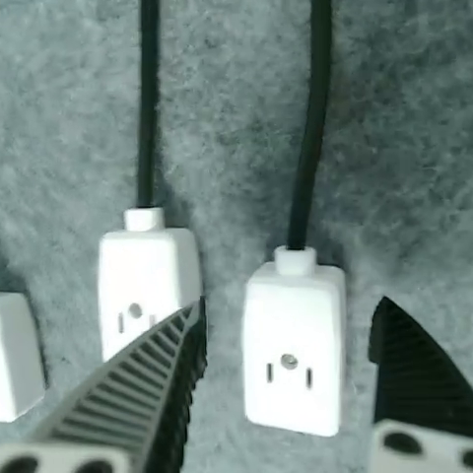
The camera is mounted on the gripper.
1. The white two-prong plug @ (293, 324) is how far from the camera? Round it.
I'd say 5 in.
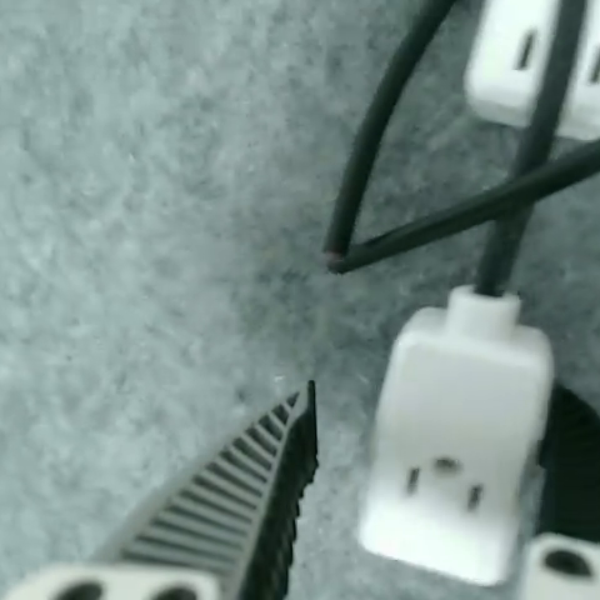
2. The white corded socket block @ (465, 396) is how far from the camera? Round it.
I'd say 4 in.
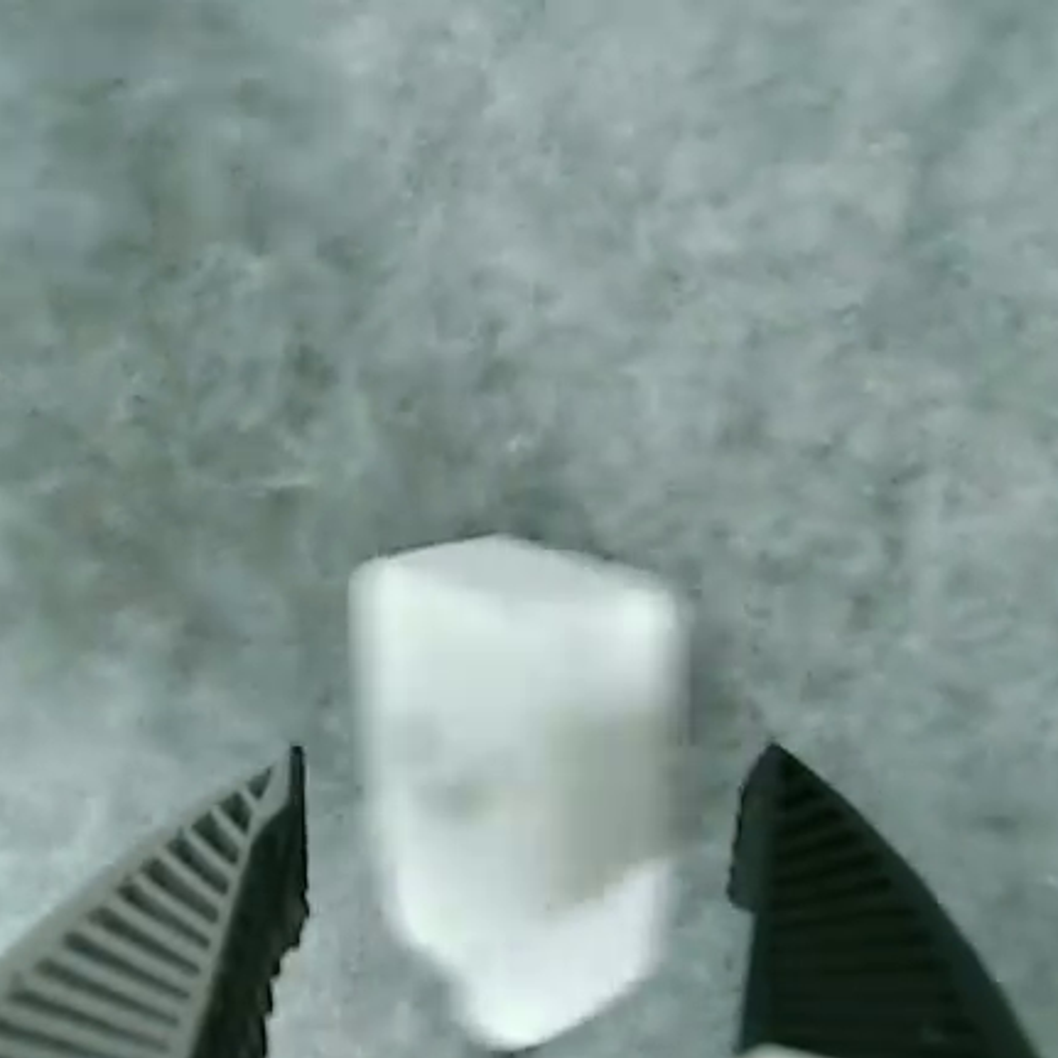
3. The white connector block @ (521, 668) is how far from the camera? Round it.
I'd say 5 in.
